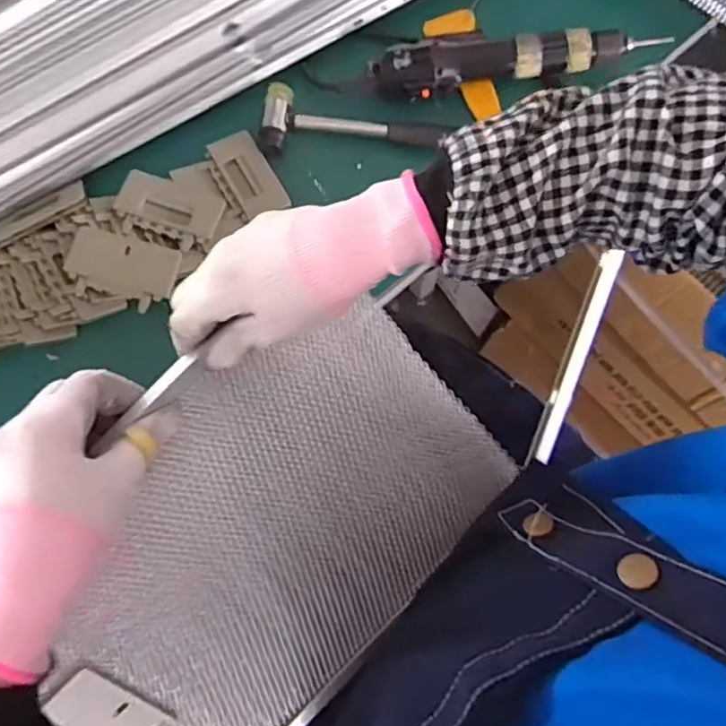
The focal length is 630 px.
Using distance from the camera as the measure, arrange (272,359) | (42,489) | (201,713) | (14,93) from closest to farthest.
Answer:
(42,489) → (272,359) → (201,713) → (14,93)

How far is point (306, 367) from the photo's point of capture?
1.366ft

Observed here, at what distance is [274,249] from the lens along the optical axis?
0.331 metres

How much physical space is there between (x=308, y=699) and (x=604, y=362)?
58.2cm

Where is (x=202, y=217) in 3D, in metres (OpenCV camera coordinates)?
(-0.138, -0.125, 0.534)

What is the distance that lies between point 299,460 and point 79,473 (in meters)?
0.148

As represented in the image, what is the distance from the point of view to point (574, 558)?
0.294 metres

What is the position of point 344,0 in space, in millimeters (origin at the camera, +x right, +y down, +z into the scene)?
(-17, -329, 556)

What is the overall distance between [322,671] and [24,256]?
15.93 inches

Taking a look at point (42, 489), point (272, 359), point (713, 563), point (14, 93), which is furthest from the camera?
point (14, 93)

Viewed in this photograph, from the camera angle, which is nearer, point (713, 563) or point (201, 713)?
point (713, 563)

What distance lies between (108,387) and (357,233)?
0.169m

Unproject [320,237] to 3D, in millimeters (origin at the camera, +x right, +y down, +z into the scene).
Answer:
(-22, -65, 323)

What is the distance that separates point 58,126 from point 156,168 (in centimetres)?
9.8

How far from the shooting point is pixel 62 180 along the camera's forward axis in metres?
0.543

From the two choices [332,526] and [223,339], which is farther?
[332,526]

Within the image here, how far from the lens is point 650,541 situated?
281 millimetres

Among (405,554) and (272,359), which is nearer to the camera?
(272,359)

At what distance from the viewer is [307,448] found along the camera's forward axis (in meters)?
0.433

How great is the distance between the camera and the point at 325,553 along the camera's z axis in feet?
1.489

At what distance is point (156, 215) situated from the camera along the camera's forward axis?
0.529 m

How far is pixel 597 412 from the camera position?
99.2cm
